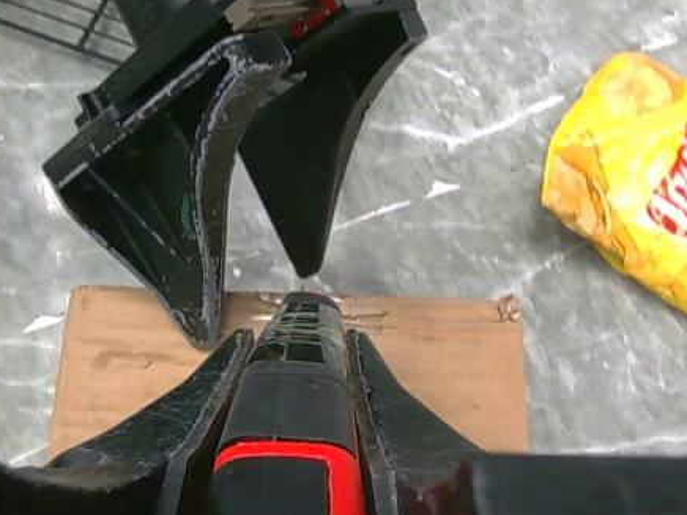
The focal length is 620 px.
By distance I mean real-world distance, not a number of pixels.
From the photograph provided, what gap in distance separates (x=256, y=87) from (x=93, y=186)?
0.258 feet

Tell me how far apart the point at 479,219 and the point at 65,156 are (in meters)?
0.321

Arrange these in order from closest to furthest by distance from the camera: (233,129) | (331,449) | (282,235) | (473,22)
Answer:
(331,449) < (233,129) < (282,235) < (473,22)

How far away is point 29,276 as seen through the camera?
0.433 m

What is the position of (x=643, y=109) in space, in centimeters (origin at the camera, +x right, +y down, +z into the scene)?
(21.7, -10.7, 45.5)

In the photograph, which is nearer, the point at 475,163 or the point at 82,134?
the point at 82,134

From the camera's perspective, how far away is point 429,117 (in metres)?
0.479

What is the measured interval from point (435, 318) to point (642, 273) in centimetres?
25.0

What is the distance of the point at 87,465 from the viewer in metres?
0.071

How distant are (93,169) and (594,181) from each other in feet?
1.159

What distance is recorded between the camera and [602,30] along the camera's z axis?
505 mm

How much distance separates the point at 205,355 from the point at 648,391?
333 millimetres

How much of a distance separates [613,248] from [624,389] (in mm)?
99

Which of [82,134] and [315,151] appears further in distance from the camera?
[315,151]

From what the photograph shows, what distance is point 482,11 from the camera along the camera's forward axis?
19.86 inches

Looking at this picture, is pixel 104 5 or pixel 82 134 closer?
pixel 82 134

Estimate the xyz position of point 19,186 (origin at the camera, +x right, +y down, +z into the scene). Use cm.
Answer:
(-24.0, -5.3, 44.9)

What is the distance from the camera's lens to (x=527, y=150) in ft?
1.560

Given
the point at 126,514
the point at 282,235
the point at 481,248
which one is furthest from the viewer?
the point at 481,248

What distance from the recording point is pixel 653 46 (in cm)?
50.3

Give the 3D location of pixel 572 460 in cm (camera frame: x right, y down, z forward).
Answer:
(1.3, 1.1, 3.5)

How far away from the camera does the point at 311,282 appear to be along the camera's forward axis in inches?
17.33

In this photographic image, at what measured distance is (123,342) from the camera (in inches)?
9.49
